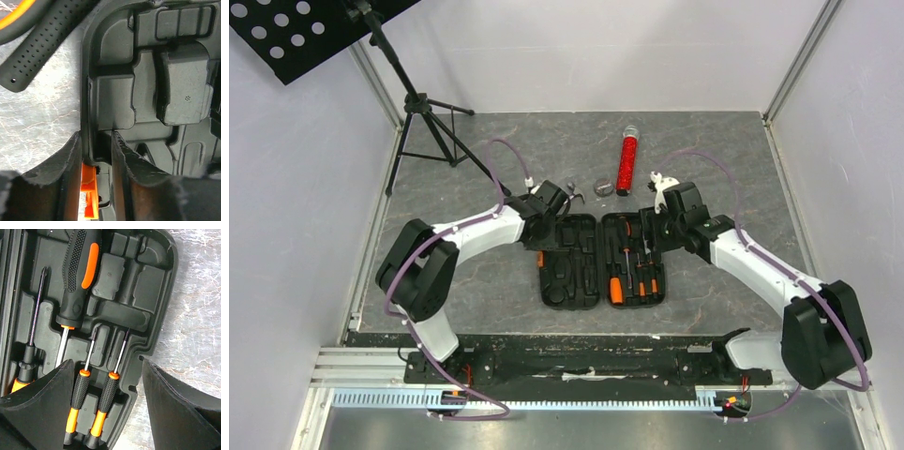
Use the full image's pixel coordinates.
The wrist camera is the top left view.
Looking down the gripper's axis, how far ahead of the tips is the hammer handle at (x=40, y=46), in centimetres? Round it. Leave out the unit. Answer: 3
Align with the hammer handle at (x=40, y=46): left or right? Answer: left
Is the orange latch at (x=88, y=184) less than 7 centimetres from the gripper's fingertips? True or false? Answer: true
